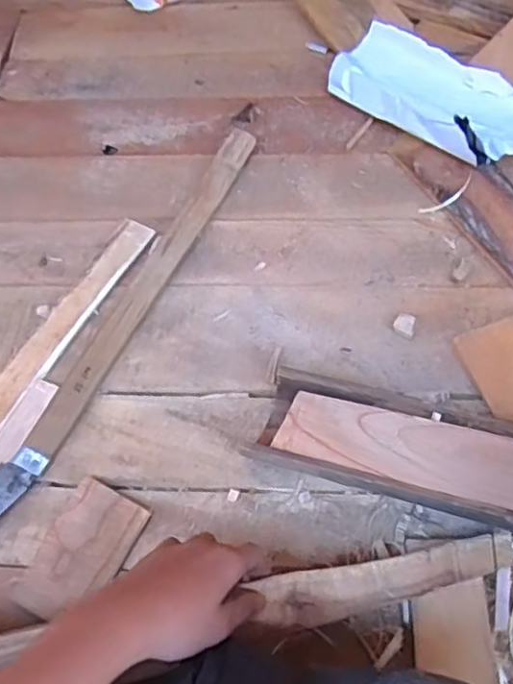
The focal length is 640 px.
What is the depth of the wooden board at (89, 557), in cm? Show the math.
Edges: (120, 493), (41, 619)
Real span ≈ 13.2 cm
Span in the image = sqrt((120 - 41)^2 + (619 - 493)^2) = 149 px
Distance = focal length * real span / span in the image = 640 * 13.2 / 149 = 56.7 cm
